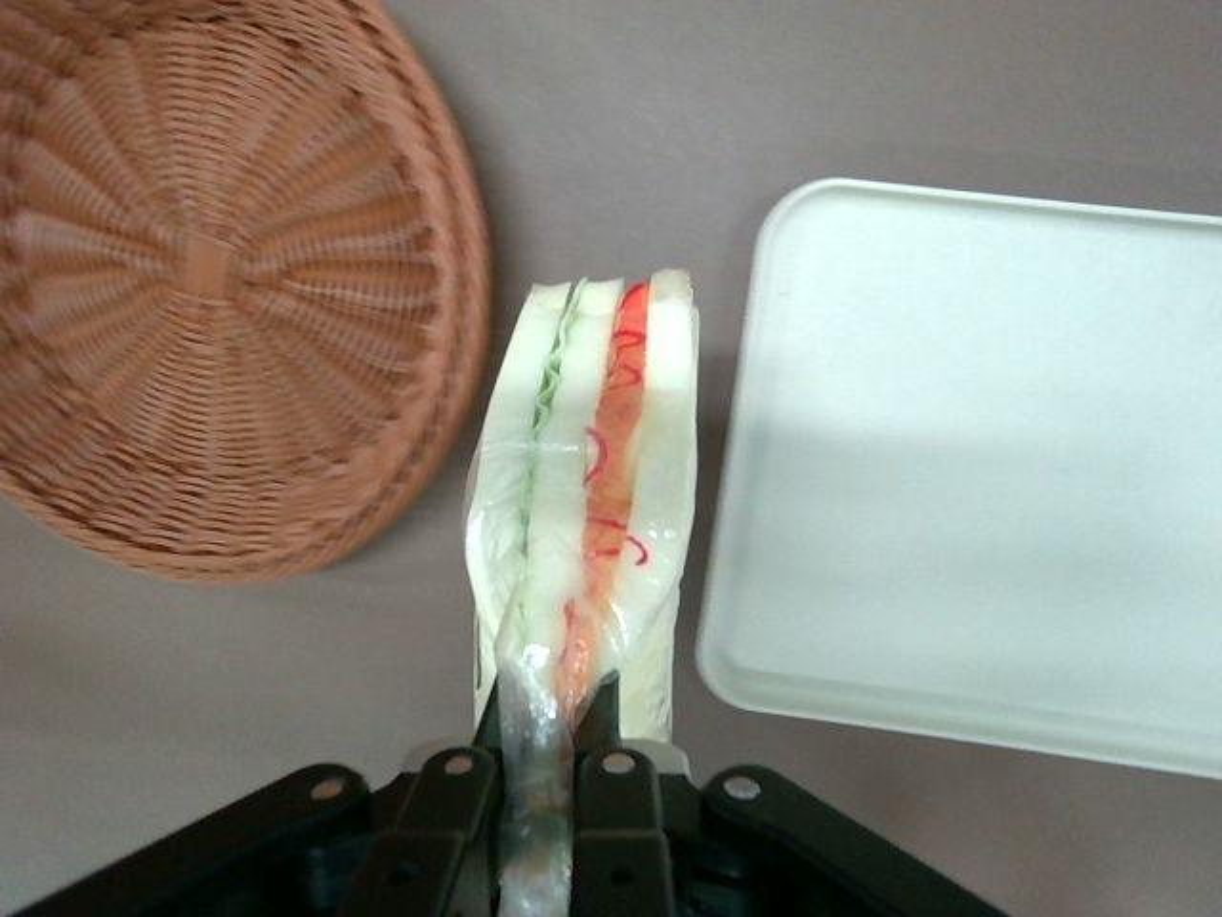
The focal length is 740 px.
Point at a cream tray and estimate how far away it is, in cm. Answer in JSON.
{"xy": [993, 459], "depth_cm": 35.6}
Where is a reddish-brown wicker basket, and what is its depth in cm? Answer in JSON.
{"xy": [212, 266], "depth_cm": 35.5}
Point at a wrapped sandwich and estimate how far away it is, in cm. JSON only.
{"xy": [583, 495], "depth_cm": 16.0}
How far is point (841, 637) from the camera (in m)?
0.386
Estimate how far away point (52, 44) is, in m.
0.334
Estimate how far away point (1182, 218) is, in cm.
31.7
